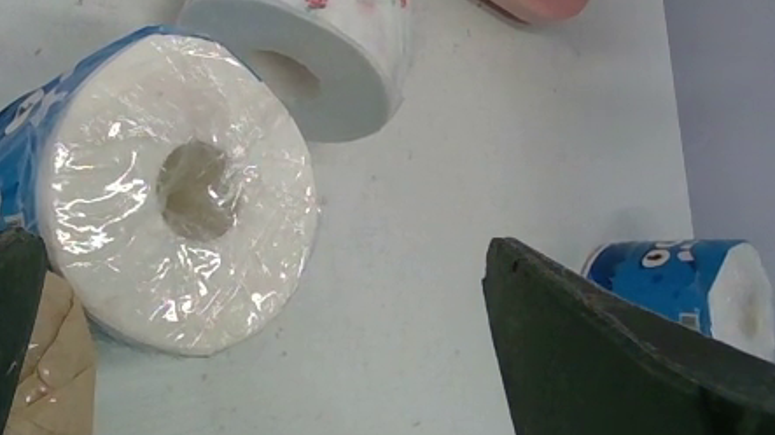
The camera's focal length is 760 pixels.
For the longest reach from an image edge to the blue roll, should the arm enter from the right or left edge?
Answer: right
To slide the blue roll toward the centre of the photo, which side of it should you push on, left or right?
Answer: left
